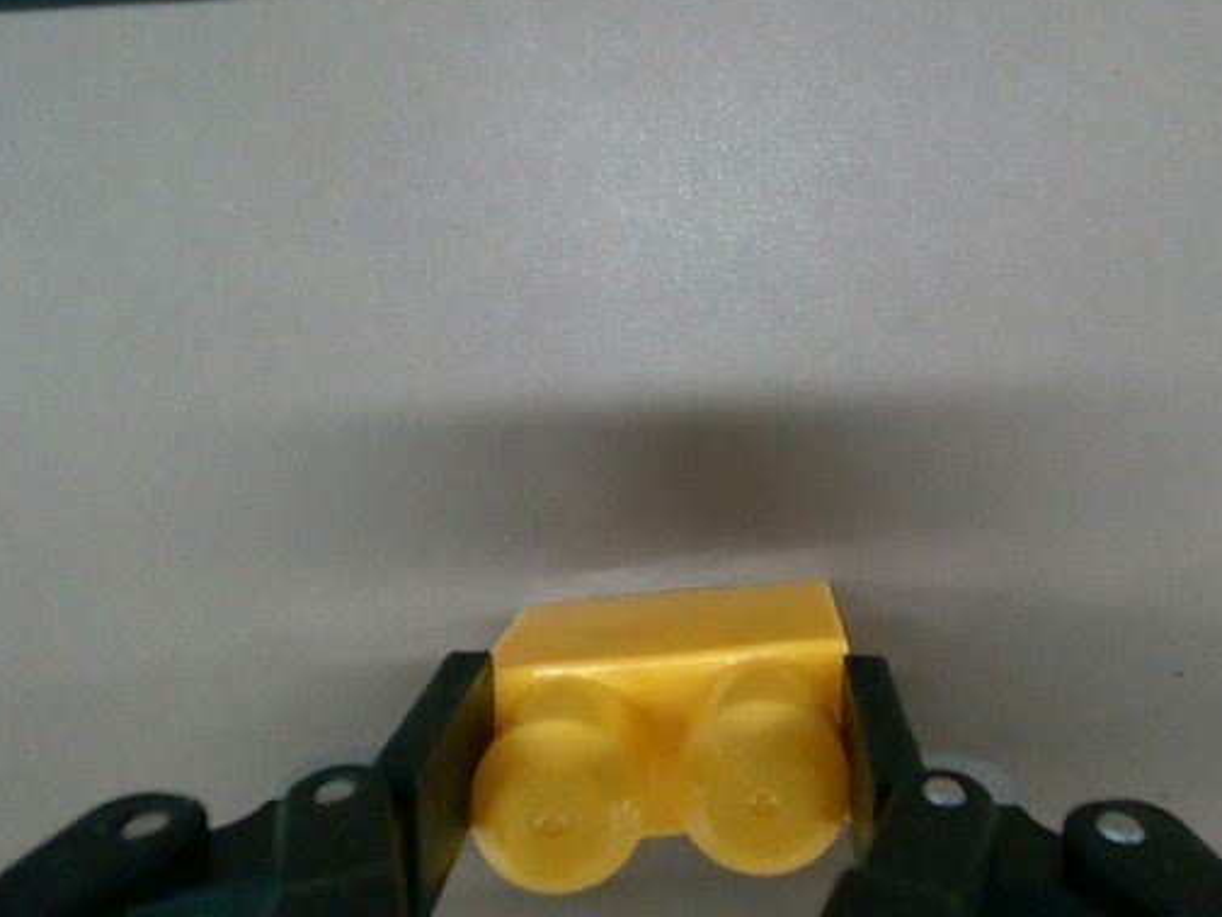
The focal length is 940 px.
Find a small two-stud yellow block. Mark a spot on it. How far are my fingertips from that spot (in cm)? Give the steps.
Where the fingertips would meet: pixel (666, 700), depth ≈ 16.4 cm
Small two-stud yellow block: pixel (655, 712), depth ≈ 16.0 cm
Forward = object depth − fingertip depth = 16.0 − 16.4 = -0.4 cm
Right of the fingertips ≈ -0.1 cm
Down from the fingertips ≈ 0.0 cm
Distance = √(forward² + right² + down²) = √((-0.4)² + (-0.1)² + 0.0²) = 0.4 cm
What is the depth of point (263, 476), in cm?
19.0
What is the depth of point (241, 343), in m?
0.189
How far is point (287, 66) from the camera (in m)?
0.187
